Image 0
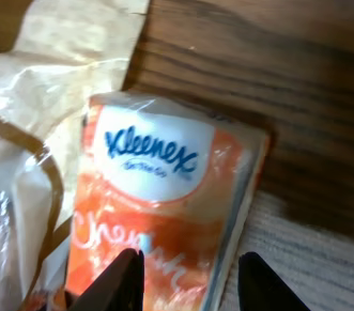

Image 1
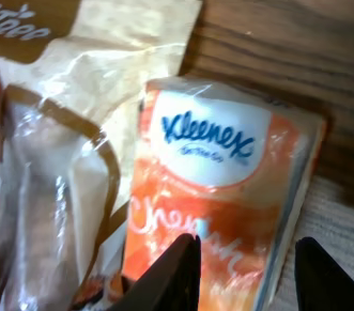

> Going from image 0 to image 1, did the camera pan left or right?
left
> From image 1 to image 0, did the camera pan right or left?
right
